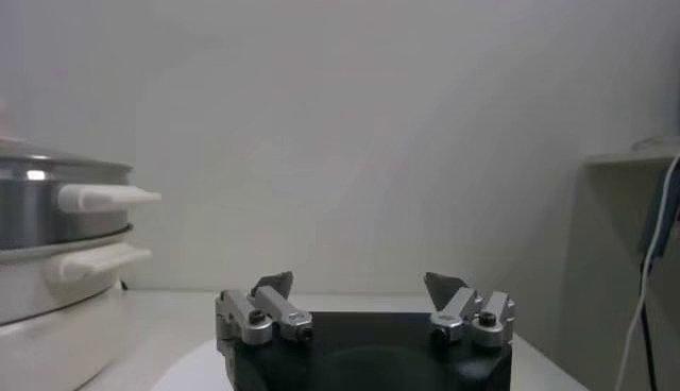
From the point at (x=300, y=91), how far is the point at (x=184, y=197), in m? Roughly 0.291 m
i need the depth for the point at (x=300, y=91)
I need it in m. Roughly 0.650 m
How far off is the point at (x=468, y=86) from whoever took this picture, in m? Roughly 0.677 m
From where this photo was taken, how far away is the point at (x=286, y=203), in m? Roughly 0.657 m
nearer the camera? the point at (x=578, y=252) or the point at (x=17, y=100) The point at (x=17, y=100)
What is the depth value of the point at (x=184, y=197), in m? Roughly 0.643 m
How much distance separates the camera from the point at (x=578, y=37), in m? Roughly 0.691 m
